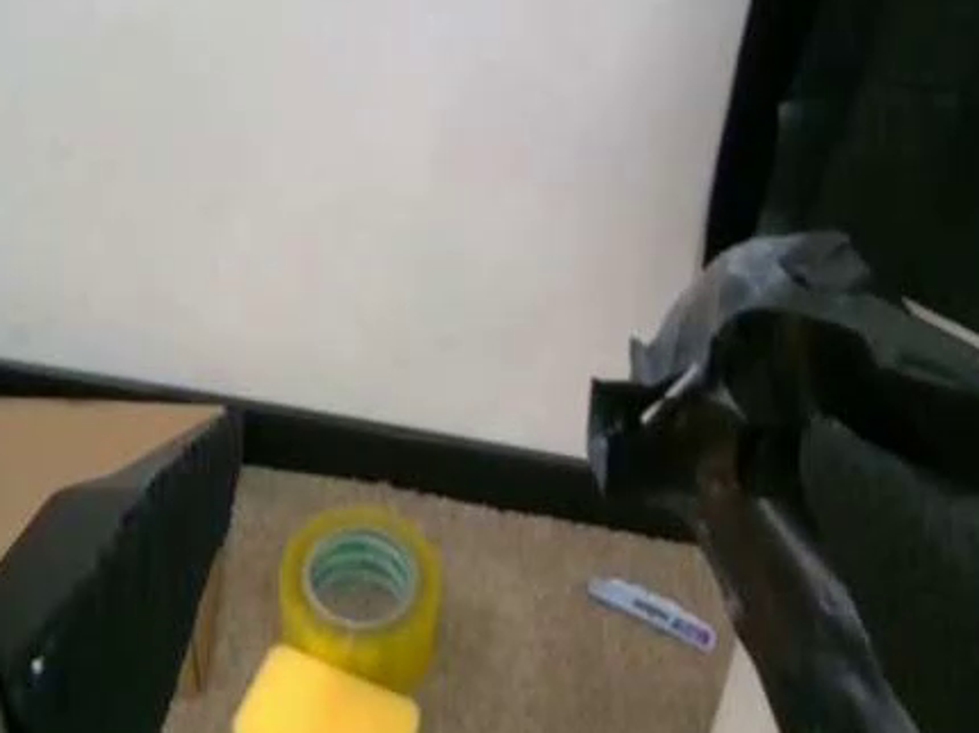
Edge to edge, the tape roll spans 121 millimeters.
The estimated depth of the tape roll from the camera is 599 millimeters.
